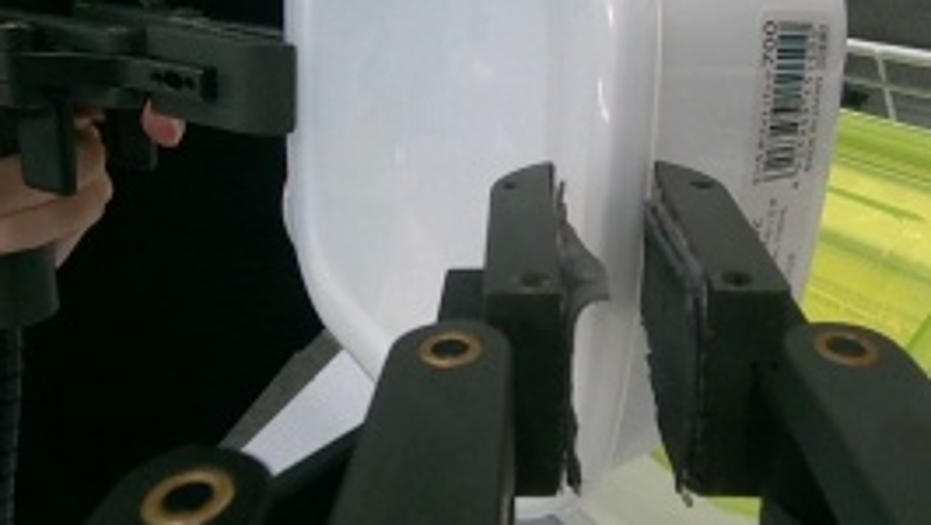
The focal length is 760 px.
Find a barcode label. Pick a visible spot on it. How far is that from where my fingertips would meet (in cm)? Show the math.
Where the fingertips would meet: at (597, 229), depth ~ 11.2 cm
Barcode label: at (792, 43), depth ~ 13.9 cm
Forward = object depth - fingertip depth = 13.9 - 11.2 = 2.7 cm
Right of the fingertips ~ 3.8 cm
Down from the fingertips ~ -3.2 cm
Distance = sqrt(forward**2 + right**2 + down**2) = sqrt(2.7**2 + 3.8**2 + (-3.2)**2) = 5.7 cm
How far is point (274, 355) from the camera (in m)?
1.366
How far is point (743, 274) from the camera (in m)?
0.076
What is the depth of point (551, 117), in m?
0.118
